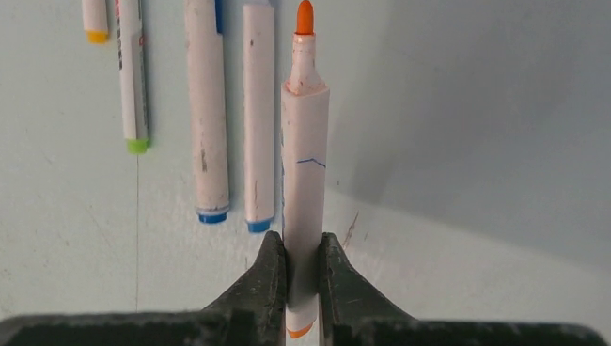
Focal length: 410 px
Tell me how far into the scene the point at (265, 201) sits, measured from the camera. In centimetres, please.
17.3 cm.
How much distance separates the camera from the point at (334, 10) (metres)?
0.151 m.
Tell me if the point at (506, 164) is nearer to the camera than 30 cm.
Yes.
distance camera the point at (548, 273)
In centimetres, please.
14.5 cm.
